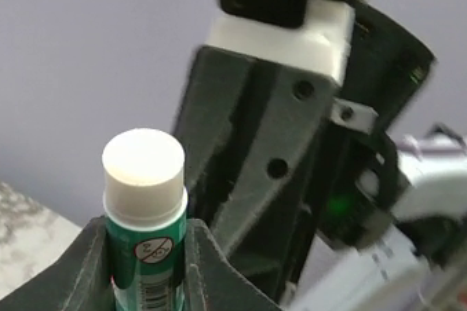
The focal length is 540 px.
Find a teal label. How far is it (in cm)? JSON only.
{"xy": [159, 252], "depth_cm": 11.5}
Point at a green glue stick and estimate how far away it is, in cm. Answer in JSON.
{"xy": [143, 160], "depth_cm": 11.6}
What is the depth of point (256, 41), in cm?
23.1
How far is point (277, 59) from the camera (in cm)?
22.8
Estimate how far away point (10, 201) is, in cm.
83.1
